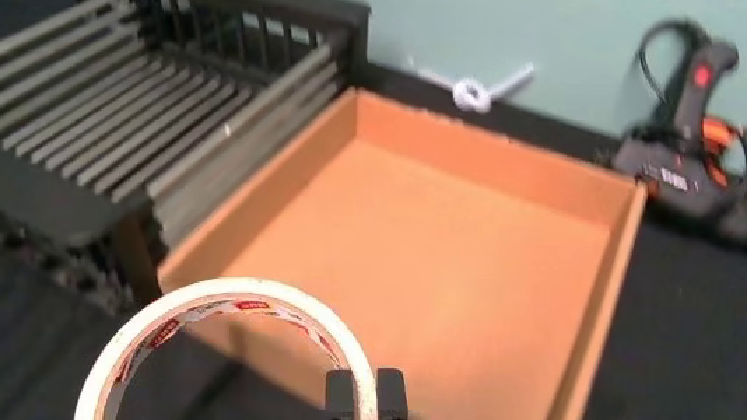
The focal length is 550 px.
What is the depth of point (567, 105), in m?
0.426
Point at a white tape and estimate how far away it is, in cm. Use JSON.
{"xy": [224, 399], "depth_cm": 26.6}
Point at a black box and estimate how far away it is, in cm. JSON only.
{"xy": [144, 112], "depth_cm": 43.1}
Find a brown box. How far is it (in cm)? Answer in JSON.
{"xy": [425, 235], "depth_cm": 34.3}
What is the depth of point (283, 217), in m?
0.354
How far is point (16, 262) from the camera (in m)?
0.330
